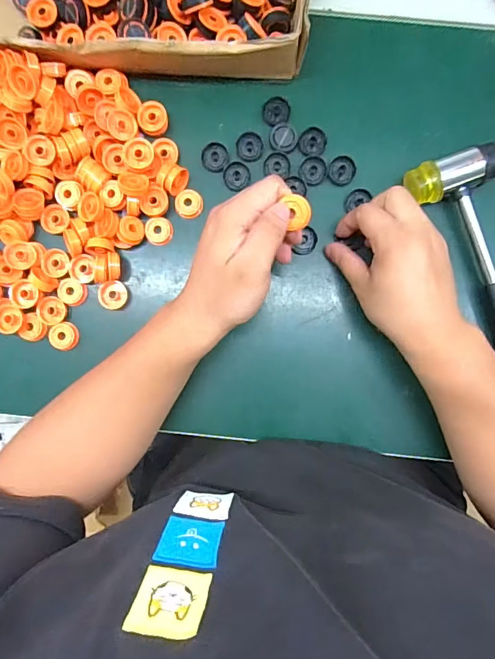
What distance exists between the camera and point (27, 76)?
360mm

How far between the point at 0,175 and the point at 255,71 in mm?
241

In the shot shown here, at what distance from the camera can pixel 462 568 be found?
25.2cm

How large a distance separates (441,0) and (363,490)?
0.45 meters

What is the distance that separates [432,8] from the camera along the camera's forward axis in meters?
0.41

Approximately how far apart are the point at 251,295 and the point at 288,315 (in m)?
0.11

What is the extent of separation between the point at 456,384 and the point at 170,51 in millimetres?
350

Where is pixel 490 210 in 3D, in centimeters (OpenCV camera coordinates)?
(22.7, -11.2, 41.0)

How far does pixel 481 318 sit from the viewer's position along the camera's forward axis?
39.5 cm

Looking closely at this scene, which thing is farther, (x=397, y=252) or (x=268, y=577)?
(x=397, y=252)

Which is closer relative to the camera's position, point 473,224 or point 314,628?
point 314,628

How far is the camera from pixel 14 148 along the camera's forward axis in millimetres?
377

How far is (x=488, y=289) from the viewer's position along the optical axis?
15.18 inches

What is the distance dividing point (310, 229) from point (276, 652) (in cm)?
31.3

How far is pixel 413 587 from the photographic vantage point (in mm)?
240

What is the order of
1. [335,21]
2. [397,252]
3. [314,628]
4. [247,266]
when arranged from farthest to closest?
[335,21], [397,252], [247,266], [314,628]

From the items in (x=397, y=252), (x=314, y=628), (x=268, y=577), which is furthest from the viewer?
(x=397, y=252)

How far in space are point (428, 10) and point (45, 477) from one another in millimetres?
526

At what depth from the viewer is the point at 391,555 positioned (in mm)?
263

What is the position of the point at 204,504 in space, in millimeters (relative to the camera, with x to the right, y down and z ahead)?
(-29, 120, 300)

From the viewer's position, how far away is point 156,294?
1.332 ft

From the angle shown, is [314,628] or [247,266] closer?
[314,628]

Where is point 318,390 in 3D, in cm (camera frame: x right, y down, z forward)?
(6.6, 5.7, 41.0)
